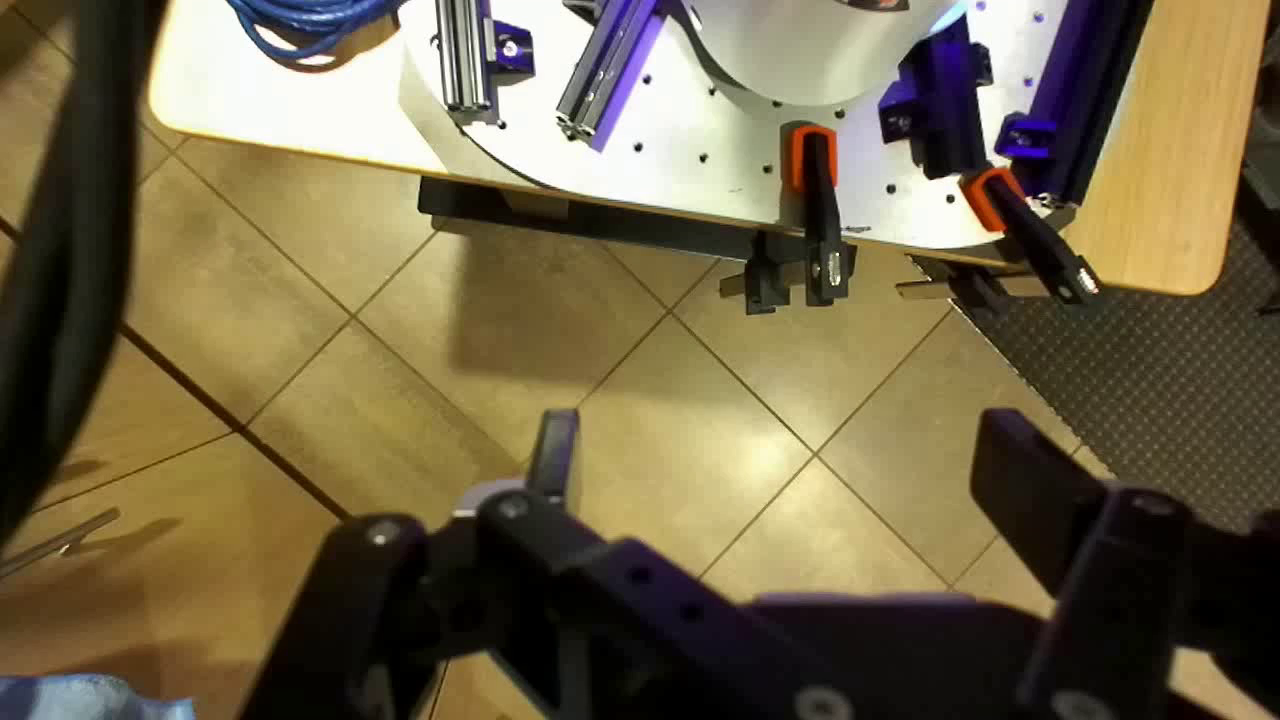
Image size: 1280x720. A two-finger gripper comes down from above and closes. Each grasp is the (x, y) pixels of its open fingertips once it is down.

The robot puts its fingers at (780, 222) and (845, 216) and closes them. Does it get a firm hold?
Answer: Yes

